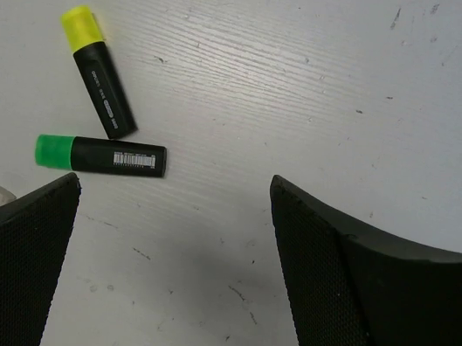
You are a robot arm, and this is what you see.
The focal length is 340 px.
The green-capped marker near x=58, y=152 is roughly 25 millimetres across.
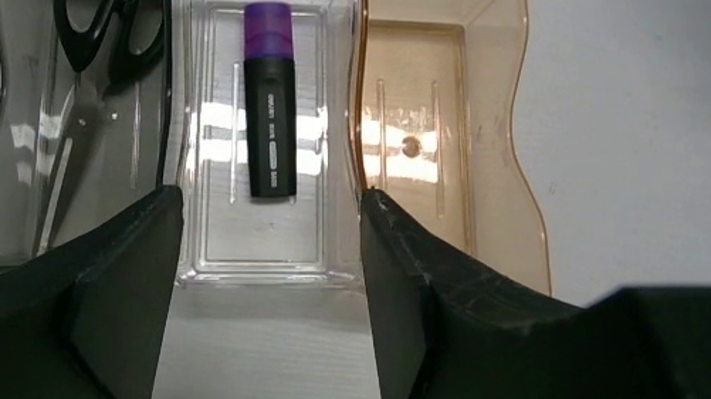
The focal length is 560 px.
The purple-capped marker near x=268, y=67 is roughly 25 millimetres across.
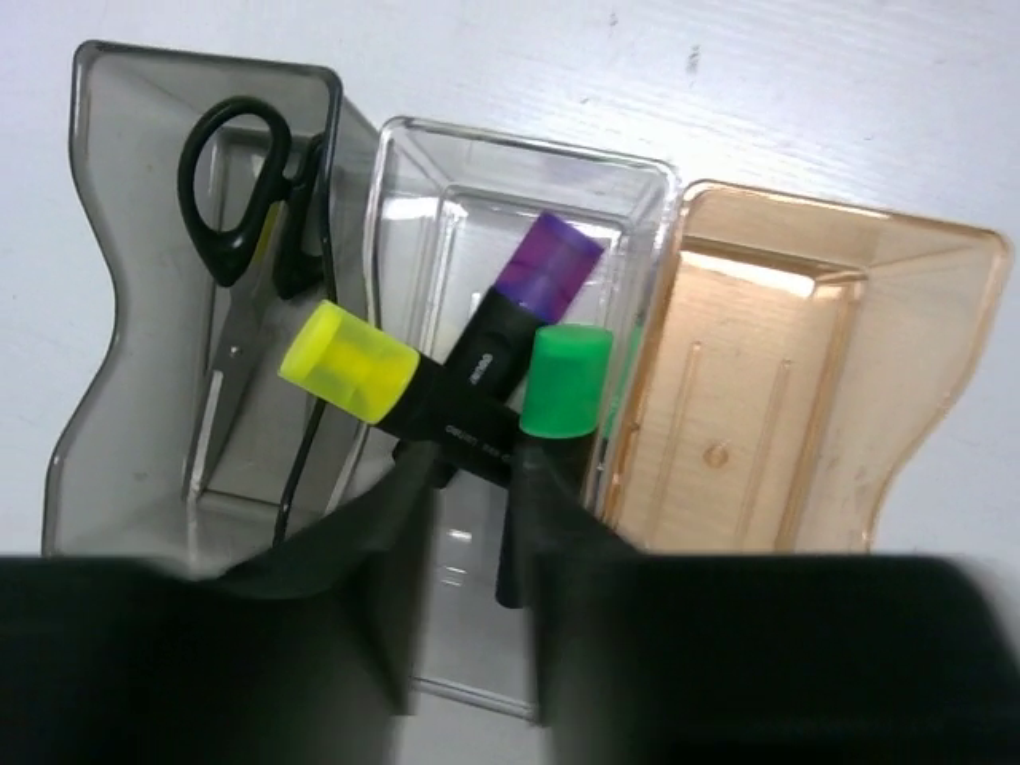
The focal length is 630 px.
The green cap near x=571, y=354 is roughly 23 millimetres across.
